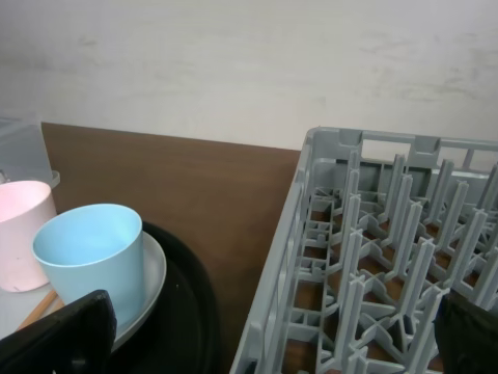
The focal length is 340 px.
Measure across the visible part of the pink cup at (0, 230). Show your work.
Actual size ≈ 9.5 cm
Edges: (0, 184), (0, 287)
Size in pixels = 287 - 184 = 103 px
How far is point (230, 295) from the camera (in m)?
0.325
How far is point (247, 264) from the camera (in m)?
0.364
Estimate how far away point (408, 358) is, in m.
0.241
